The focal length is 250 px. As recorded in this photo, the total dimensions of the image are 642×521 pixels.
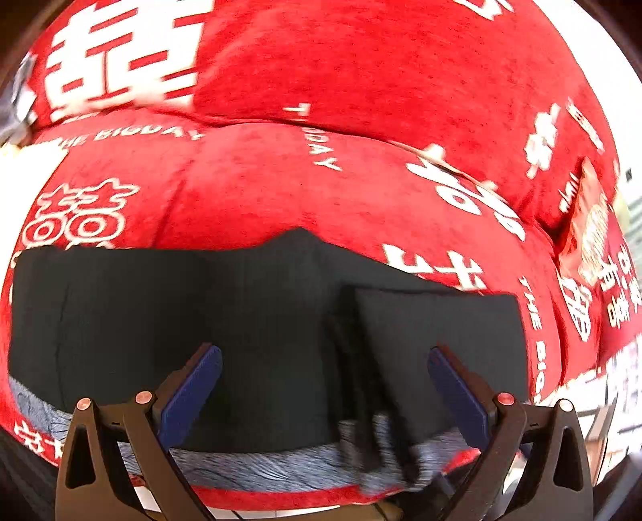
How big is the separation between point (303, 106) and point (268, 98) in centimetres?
5.8

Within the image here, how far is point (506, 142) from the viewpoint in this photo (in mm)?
346

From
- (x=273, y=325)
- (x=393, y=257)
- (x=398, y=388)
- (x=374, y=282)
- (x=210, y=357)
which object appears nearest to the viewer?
(x=210, y=357)

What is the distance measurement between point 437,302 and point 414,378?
72mm

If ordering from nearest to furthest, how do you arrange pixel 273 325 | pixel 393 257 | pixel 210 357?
pixel 210 357 → pixel 273 325 → pixel 393 257

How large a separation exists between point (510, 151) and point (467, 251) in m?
0.29

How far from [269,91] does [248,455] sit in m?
0.44

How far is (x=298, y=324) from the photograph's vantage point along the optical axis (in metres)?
0.18

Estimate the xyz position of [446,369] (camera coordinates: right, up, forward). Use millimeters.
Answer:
(52, -40, 89)

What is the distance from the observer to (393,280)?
215 millimetres

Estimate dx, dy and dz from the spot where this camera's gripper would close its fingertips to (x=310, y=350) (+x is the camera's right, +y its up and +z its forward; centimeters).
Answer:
(-0.9, -2.2, 4.5)

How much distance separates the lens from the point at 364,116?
338 mm

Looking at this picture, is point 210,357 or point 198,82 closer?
point 210,357

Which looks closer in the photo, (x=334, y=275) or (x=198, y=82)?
(x=334, y=275)

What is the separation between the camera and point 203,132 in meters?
0.34

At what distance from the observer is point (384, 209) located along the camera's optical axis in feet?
1.00

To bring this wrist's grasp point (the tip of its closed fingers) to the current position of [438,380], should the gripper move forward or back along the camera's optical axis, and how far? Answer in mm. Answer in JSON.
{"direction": "back", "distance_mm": 35}

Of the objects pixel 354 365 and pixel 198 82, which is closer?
pixel 354 365

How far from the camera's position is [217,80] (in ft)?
0.88

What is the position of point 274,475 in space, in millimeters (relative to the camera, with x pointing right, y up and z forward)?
(-34, -144, 131)

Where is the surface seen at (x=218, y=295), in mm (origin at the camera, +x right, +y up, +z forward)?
(-78, -16, 173)

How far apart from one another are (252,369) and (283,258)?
0.289ft

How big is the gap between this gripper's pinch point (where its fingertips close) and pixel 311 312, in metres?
0.06

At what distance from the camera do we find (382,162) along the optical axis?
0.37m

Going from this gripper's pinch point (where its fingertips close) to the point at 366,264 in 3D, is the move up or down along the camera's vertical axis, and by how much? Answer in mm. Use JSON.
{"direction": "up", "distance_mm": 43}

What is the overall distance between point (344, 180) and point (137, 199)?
26.3 centimetres

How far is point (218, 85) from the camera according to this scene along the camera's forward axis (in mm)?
276
